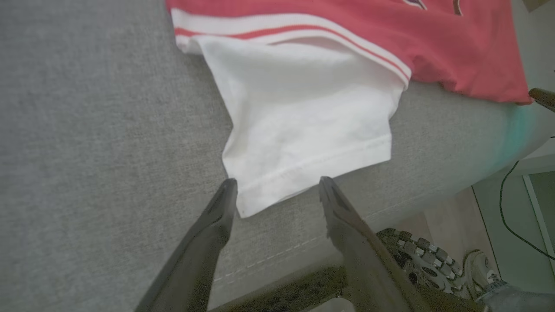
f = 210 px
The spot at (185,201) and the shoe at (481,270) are nine hundred seventy-eight millimetres apart.
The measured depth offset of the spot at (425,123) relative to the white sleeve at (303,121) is fifty-four millimetres.
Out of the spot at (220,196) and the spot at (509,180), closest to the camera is the spot at (220,196).
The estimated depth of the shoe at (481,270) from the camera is six hundred seventy millimetres.
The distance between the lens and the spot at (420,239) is four hundred twenty-eight millimetres.
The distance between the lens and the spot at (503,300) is five hundred eighty-two millimetres.
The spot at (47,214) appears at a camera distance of eighty-seven millimetres.
